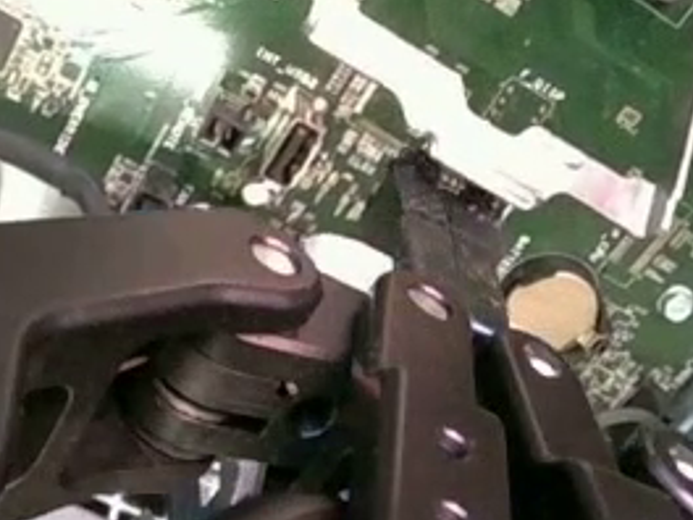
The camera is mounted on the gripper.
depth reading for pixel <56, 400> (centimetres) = 9.6
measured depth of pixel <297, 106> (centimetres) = 19.9
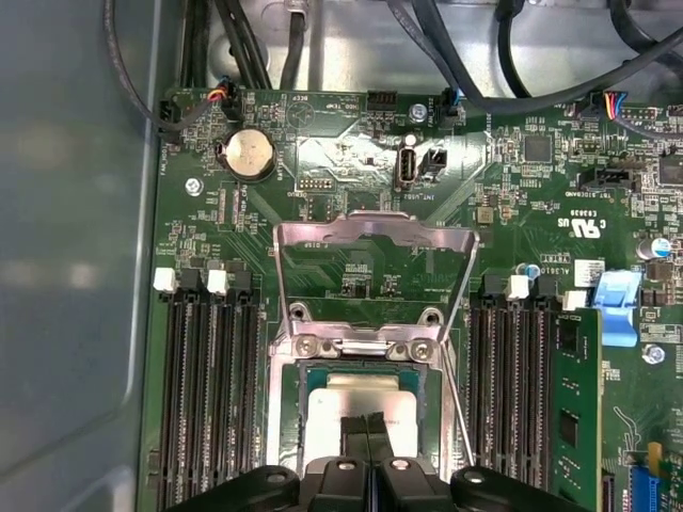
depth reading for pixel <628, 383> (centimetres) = 17.4
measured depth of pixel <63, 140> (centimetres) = 12.2
